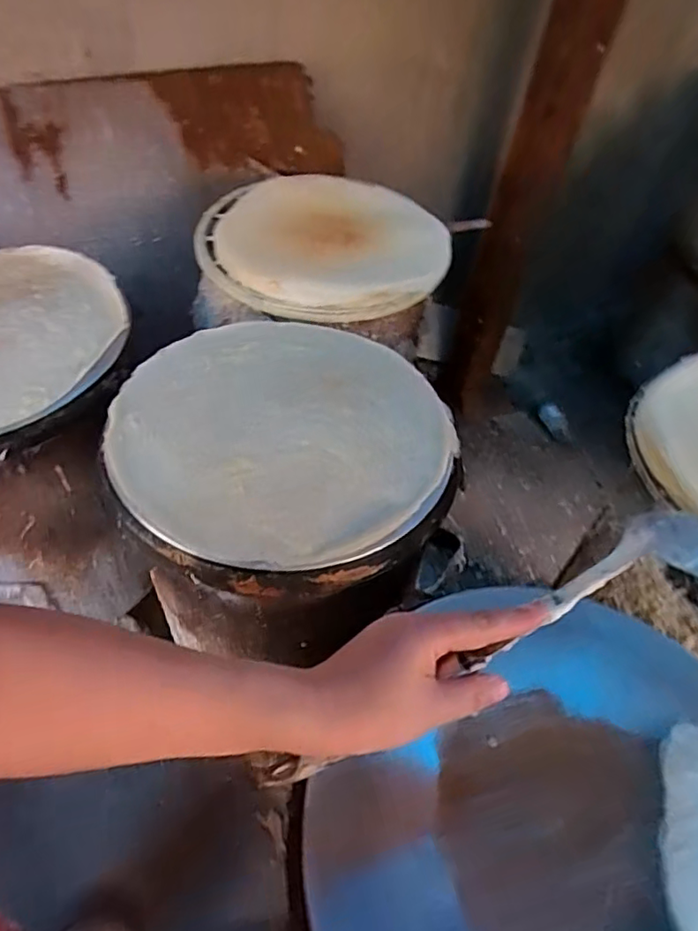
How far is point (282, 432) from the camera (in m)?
0.607
